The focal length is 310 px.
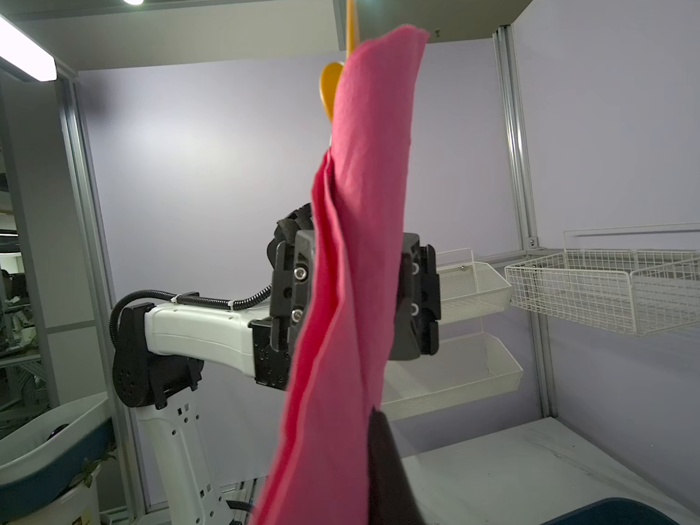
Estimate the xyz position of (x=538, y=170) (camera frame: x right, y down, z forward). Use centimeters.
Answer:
(46.3, -21.3, 75.2)

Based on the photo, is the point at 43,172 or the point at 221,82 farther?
the point at 43,172

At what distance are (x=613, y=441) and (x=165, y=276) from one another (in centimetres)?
103.9

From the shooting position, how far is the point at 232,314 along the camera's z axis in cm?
35.0

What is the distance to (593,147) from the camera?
605 millimetres

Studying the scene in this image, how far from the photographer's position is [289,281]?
0.614 ft

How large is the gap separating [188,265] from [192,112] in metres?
0.330

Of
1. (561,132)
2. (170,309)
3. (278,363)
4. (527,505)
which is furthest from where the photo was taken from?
(561,132)

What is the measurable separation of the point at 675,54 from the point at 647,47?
0.047 m

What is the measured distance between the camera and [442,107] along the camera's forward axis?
77.6 centimetres

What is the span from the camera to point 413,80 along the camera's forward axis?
0.315 feet

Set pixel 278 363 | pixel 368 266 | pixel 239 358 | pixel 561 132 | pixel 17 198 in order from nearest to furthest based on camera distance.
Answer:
pixel 368 266, pixel 278 363, pixel 239 358, pixel 561 132, pixel 17 198

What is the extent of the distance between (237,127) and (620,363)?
94.8cm

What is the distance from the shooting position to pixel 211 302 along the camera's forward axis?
381 millimetres

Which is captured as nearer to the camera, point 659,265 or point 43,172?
point 659,265

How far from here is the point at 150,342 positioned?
1.271 feet

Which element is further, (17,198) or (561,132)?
(17,198)

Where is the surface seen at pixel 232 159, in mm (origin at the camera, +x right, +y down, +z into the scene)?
(-274, -226, 716)

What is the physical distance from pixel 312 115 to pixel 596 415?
3.008ft

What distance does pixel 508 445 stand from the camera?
726mm

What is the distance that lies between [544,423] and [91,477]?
39.32 inches

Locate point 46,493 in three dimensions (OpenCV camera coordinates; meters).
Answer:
(-0.523, 0.371, 0.544)

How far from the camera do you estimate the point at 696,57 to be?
43.2 cm
